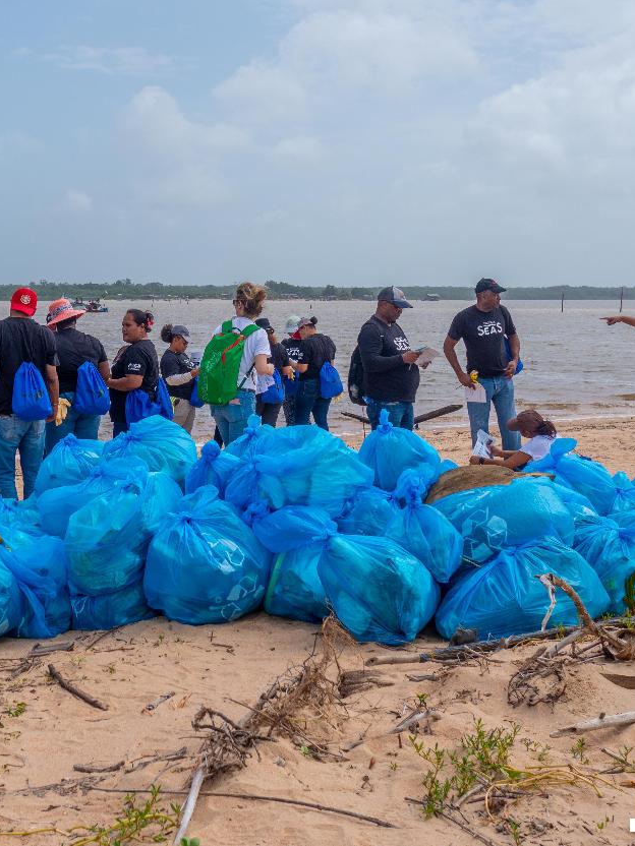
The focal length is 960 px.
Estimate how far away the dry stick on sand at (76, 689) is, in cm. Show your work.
Endpoints: (46, 666), (105, 711)
True size ≈ 26.8 cm
Size in pixels = √((105 - 46)² + (711 - 666)²) = 74 px
Depth = focal length × true size / size in pixels = 960 × 26.8 / 74 = 347.7 cm
